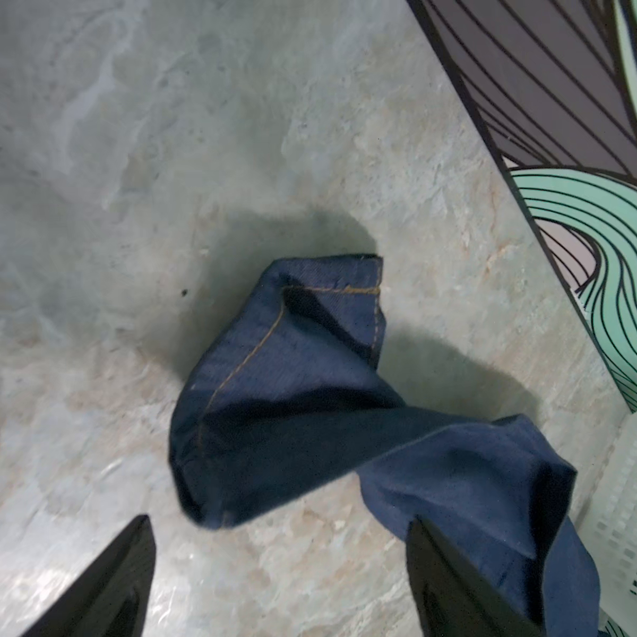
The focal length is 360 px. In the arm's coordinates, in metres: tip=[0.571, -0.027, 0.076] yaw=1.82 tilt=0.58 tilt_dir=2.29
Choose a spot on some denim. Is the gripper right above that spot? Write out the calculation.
Denim: pixel (289, 414)
Where the gripper would land: (210, 433)
Gap right in the image ≈ 0.035 m
Gap up in the image ≈ 0.000 m
Image right, in the arm's axes = (cos(yaw), sin(yaw)) = (cos(1.82), sin(1.82)) = (-0.247, 0.969)
Image up, in the arm's axes = (-sin(yaw), cos(yaw)) = (-0.969, -0.247)
Move = gap right × image right + gap up × image up = 0.035 × (-0.247, 0.969) + 0.000 × (-0.969, -0.247) = (-0.009, 0.034) m
Target = tip + move = (0.571, -0.027) + (-0.009, 0.034) = (0.562, 0.007) m
Distance to move = √((-0.009)² + 0.034²) = 0.035 m
Lined up (within 0.02 m)? 0.035 ≥ 0.02, so no
